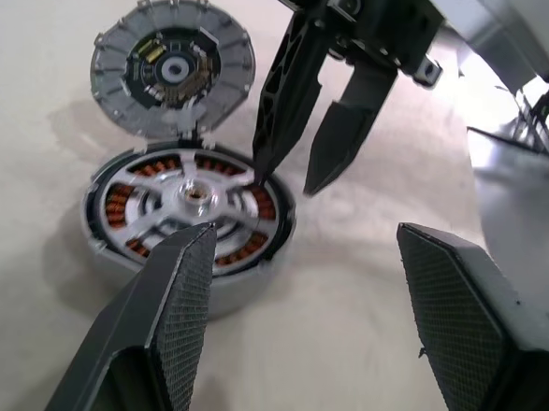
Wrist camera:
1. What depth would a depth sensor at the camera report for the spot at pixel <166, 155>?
Estimated at 18.0 cm.
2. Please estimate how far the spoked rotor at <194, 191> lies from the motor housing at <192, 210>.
I get 1.1 cm.
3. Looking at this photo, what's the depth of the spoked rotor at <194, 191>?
Depth: 16.7 cm.
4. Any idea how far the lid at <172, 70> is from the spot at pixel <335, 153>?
Around 9.0 cm.
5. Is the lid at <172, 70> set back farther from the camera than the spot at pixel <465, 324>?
Yes
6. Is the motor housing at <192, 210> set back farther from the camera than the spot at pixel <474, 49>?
Yes
